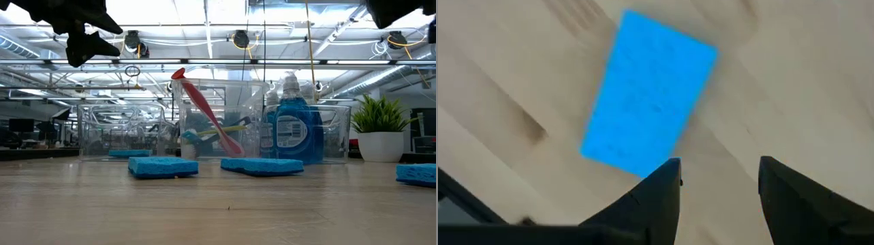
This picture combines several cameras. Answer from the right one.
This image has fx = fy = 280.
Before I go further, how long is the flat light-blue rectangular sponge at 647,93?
about 9.7 centimetres
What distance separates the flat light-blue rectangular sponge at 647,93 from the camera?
about 17.5 centimetres
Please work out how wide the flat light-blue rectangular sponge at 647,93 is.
about 5.8 centimetres
